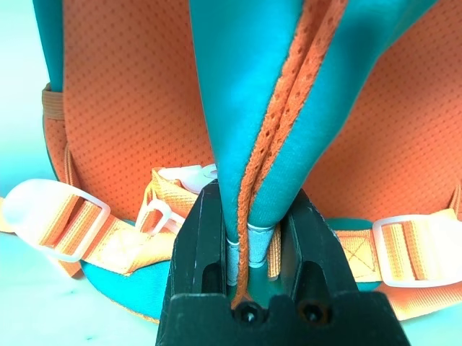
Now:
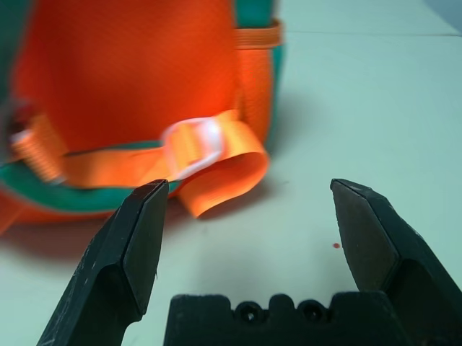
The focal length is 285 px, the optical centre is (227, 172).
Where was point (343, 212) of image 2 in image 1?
on the gripper
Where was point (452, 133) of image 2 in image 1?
out of view
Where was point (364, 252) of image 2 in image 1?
on the gripper
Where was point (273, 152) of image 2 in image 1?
hidden
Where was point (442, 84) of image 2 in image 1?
out of view
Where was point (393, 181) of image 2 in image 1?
out of view
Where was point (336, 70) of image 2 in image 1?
out of view
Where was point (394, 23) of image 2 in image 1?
out of view
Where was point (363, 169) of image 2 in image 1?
out of view
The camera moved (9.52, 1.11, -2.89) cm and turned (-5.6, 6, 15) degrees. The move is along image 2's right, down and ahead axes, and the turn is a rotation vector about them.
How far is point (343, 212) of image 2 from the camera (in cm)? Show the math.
In image 1: it moves with the camera, so can't triangulate
Depth by eye ≈ 11.4 cm
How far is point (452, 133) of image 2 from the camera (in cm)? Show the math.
In image 1: out of view, so can't triangulate
Depth by eye ≈ 28.7 cm
